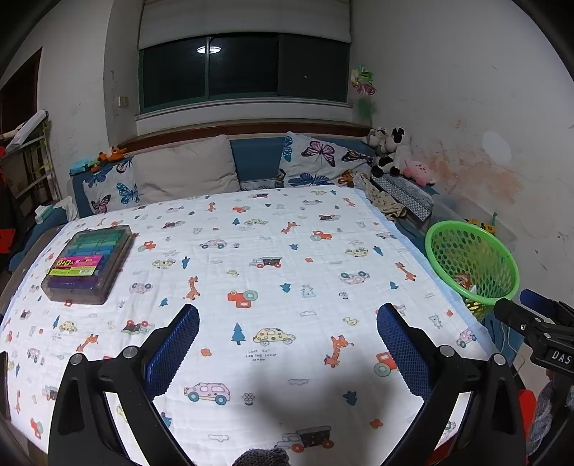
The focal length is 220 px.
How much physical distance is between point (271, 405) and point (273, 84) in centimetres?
224.5

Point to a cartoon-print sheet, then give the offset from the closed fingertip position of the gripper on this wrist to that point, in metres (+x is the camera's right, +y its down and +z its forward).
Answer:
(250, 272), offset (-0.058, 0.012, 0.230)

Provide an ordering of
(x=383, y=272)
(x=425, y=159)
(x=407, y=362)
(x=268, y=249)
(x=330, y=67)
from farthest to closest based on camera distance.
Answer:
(x=330, y=67) > (x=425, y=159) > (x=268, y=249) > (x=383, y=272) > (x=407, y=362)

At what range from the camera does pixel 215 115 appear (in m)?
1.629

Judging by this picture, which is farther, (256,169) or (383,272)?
(256,169)

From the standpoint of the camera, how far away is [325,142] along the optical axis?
1237 mm

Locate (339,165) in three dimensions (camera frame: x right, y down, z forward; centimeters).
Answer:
(31.9, -47.6, 124.7)

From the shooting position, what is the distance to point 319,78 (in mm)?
1705

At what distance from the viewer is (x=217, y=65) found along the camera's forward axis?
1.458m

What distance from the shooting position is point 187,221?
19.30 inches

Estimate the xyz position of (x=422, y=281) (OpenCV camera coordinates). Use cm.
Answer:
(24.8, 6.8, 34.4)

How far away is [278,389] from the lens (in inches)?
8.15

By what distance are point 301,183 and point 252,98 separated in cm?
109.7

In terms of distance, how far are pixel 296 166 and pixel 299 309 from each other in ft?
3.491

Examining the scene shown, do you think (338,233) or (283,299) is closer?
(283,299)

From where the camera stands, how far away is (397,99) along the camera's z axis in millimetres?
1211

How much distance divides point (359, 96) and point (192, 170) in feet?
5.083

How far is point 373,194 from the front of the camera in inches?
46.90
